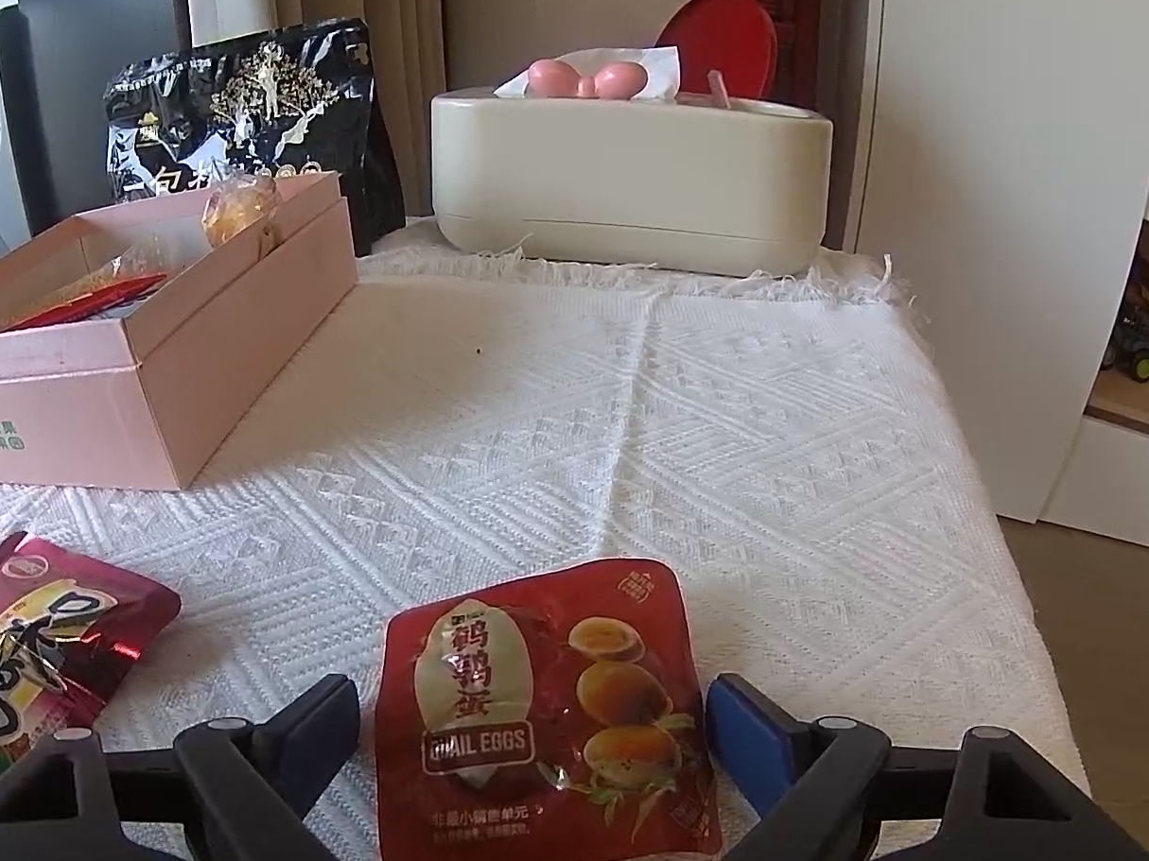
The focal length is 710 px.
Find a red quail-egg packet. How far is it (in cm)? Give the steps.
Pixel: (546, 719)
Endpoints: (374, 738), (703, 703)
Apparent size = √((703 − 374)² + (738 − 703)²) = 331 px
Physical size ≈ 6.5 cm
Distance from the camera = focal length × physical size / apparent size = 710 × 6.5 / 331 = 13.9 cm
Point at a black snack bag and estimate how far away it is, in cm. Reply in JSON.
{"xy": [248, 138], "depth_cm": 40.3}
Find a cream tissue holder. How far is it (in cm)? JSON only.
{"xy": [631, 180], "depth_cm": 35.5}
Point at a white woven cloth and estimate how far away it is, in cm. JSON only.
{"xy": [711, 412], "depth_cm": 26.5}
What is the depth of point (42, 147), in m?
0.63
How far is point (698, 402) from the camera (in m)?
0.27
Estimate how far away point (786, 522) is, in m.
0.21
